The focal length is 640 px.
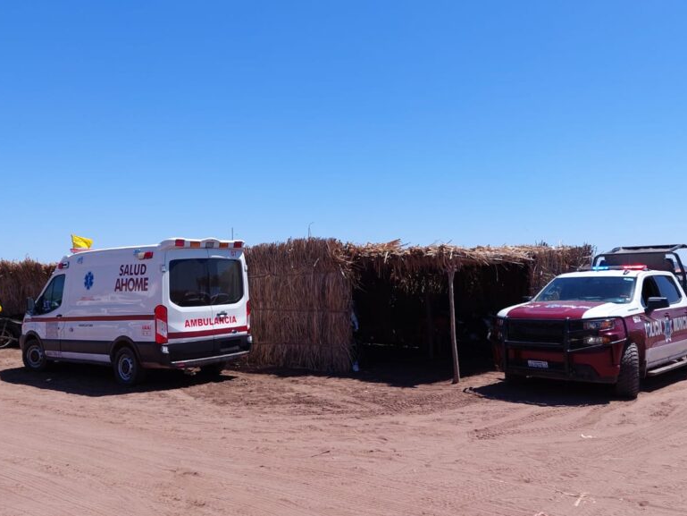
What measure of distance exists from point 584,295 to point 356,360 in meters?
4.63

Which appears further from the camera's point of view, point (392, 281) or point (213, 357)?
point (392, 281)

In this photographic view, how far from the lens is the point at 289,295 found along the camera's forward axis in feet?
42.6

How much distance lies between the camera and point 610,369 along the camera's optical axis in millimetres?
8941

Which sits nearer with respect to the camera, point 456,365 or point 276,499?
point 276,499

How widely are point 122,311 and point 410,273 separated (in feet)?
19.1

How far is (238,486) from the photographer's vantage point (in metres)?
5.76

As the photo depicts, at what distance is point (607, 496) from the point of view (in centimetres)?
524

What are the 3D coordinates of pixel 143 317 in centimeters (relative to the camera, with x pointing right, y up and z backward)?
(-335, -99, -1079)

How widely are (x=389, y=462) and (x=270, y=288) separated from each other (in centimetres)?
727

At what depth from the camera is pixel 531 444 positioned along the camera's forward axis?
6959 mm

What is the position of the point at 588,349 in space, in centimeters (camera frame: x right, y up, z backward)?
(350, -130, -902)

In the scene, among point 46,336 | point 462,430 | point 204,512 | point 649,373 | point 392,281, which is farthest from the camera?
point 392,281

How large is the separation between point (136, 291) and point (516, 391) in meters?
6.53

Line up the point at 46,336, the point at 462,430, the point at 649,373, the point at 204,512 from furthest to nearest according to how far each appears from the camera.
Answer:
the point at 46,336 → the point at 649,373 → the point at 462,430 → the point at 204,512

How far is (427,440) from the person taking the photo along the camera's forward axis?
7.28m

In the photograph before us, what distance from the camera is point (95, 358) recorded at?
11847mm

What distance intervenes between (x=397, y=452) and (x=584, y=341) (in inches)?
149

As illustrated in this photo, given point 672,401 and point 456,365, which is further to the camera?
point 456,365

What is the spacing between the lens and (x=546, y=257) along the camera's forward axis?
13.6 m

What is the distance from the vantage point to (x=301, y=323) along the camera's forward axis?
12.9 m

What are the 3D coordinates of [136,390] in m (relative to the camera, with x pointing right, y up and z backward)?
(-3.57, -2.28, -11.11)

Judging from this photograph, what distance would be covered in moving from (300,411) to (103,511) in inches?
164
